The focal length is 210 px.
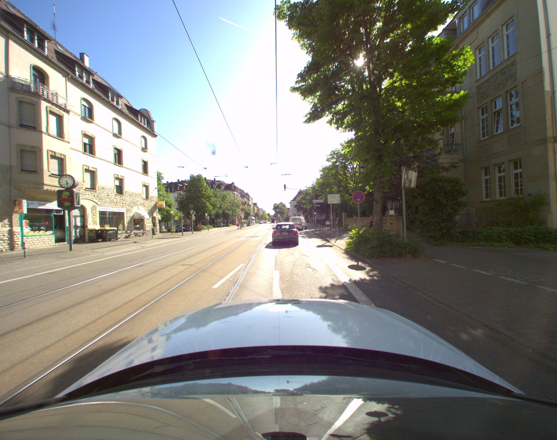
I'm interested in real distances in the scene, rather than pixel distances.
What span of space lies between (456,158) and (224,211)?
6106 centimetres

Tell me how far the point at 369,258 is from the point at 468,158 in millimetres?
13436

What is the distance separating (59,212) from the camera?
17441mm

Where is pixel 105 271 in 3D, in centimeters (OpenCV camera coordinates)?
(-595, 176, 701)

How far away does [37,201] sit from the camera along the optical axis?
15.7 metres

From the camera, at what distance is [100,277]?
6.16 m

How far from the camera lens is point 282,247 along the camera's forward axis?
1153 cm

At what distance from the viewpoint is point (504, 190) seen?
503 inches

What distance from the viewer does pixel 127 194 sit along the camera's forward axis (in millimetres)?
25710

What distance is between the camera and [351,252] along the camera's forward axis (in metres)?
9.57

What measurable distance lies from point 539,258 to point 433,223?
4.18 metres

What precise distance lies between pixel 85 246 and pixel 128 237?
28.8ft

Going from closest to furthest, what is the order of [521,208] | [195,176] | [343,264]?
[343,264]
[521,208]
[195,176]

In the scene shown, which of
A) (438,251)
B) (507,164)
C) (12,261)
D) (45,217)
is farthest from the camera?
(45,217)

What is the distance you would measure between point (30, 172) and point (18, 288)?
1557 cm

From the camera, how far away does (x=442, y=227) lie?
9914mm

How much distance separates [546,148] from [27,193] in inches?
1271

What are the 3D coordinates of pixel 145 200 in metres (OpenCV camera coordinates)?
(-19.20, -2.56, 29.20)

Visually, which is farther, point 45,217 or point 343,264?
point 45,217

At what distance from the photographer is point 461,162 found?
1499cm

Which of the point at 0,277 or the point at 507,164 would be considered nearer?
the point at 0,277

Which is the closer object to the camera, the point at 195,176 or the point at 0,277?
the point at 0,277

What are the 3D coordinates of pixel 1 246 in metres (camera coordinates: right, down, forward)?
(-18.48, 1.80, 13.72)
